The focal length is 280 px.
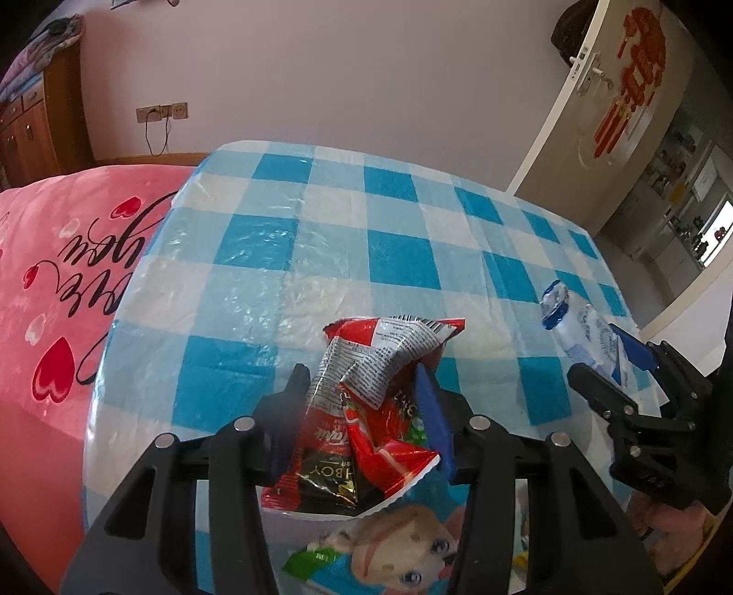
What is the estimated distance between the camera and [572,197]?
100.9 cm

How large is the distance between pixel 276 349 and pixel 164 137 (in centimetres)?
160.7

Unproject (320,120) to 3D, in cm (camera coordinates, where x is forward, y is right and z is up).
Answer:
(109.3, -18.9, 81.7)

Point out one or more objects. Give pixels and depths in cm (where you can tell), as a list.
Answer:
- crumpled red snack bag (366, 412): 10.6 cm
- blue checked table (321, 256): 20.4 cm
- bottle (582, 334): 13.1 cm
- pink bed (59, 256)

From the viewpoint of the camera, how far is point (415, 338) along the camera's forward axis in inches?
4.44

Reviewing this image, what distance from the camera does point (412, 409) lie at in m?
0.11

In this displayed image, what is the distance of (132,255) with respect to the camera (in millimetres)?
277

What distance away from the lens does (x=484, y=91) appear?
36.22 inches

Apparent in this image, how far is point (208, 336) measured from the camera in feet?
0.49

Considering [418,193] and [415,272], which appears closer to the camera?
[415,272]

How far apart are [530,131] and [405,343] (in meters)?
1.51

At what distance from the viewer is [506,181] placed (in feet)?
4.30

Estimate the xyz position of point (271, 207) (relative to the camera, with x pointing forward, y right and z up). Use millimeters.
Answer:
(223, -77, 78)

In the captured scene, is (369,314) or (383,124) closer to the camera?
(369,314)

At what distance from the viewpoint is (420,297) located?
0.20 meters

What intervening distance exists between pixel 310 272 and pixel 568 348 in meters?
0.18

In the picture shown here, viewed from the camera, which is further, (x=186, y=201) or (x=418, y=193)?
(x=418, y=193)

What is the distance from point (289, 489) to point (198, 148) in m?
1.59
